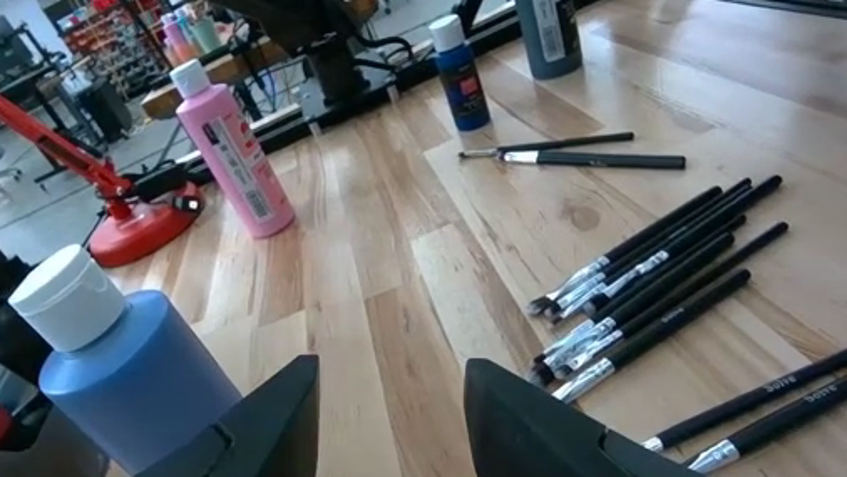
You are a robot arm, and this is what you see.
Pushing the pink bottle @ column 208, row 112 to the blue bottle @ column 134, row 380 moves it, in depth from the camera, closer
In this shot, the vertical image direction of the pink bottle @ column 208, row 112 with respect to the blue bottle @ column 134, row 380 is up.
